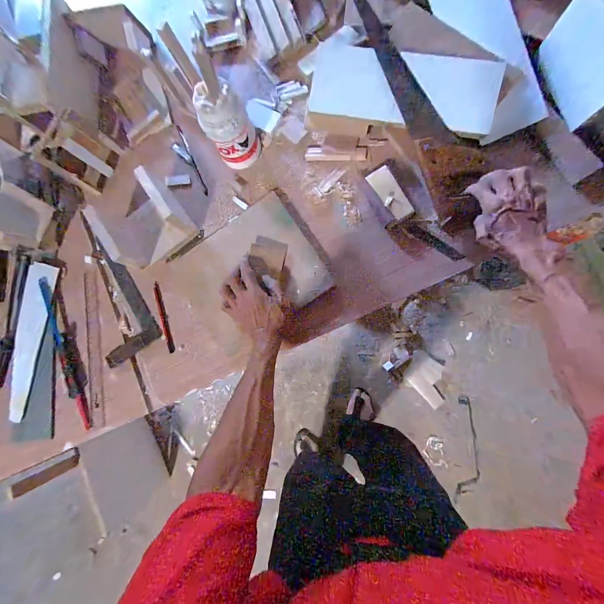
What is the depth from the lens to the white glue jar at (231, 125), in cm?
48.2
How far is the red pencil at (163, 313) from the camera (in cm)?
53.5
